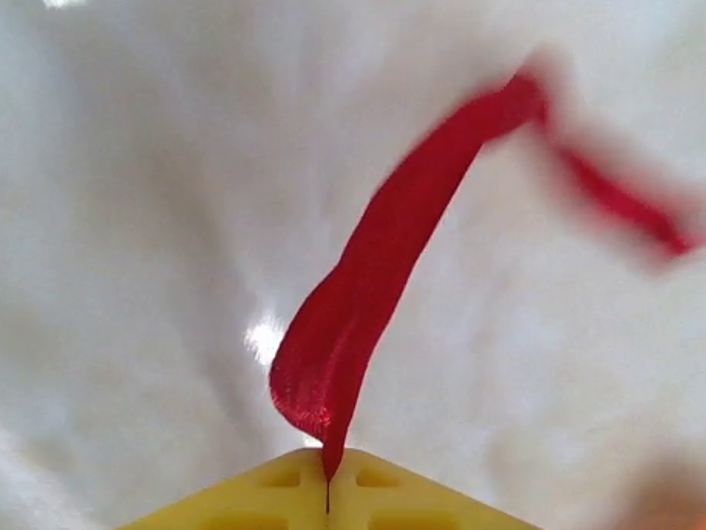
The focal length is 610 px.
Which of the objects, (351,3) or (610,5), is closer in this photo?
(351,3)

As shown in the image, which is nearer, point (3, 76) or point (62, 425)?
point (3, 76)

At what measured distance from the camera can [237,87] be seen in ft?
0.44

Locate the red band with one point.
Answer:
(380, 254)

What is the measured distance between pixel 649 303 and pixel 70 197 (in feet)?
0.55

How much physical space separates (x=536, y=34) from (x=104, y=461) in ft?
0.50

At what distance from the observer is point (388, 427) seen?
0.17m

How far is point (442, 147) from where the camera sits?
6.01 inches

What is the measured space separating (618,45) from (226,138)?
0.342 ft

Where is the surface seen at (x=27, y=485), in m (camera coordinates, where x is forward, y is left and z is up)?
(0.146, 0.081, -0.055)

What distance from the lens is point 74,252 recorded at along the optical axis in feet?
0.43

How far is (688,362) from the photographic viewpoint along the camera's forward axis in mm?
204

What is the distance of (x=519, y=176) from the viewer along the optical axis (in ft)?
0.53

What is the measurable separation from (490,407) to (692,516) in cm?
11.0

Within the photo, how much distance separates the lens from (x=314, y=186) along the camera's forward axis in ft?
0.48

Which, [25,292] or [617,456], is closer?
[25,292]

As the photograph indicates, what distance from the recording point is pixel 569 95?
159 millimetres

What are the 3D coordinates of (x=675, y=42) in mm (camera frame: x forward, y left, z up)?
(165, -86, 59)
